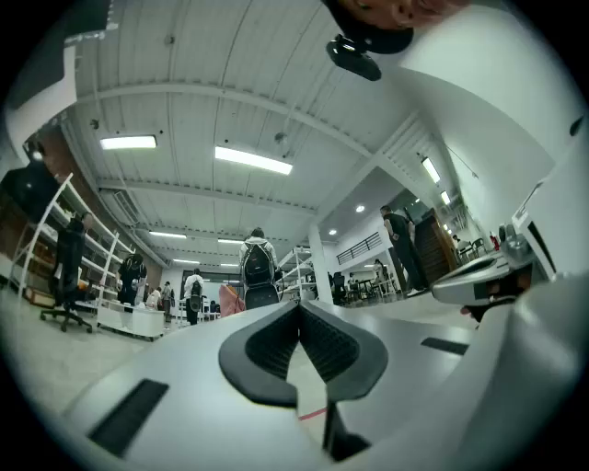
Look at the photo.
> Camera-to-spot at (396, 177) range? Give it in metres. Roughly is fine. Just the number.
2.7
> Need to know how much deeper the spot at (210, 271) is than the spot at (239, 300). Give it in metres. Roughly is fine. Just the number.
3.3
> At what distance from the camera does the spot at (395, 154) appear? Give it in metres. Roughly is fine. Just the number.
2.4
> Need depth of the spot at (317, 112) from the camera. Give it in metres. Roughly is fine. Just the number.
1.7
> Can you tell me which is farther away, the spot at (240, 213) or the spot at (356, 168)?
spot at (240, 213)
